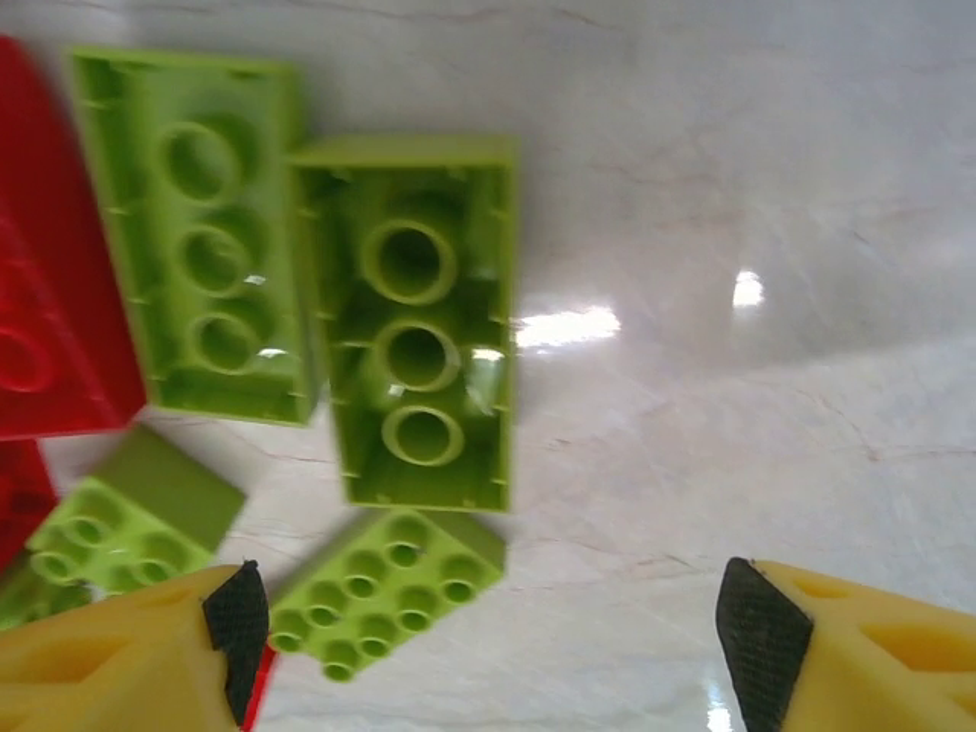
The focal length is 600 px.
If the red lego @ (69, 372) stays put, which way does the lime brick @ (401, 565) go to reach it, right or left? Left
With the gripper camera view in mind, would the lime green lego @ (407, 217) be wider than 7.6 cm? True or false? False
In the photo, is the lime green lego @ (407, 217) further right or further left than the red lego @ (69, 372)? Right
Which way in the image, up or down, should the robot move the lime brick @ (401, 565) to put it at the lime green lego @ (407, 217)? Up
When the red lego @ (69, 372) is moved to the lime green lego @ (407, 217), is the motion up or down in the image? Up
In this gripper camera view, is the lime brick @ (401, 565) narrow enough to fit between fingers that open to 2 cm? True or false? False
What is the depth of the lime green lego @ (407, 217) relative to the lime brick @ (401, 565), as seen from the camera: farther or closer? Closer
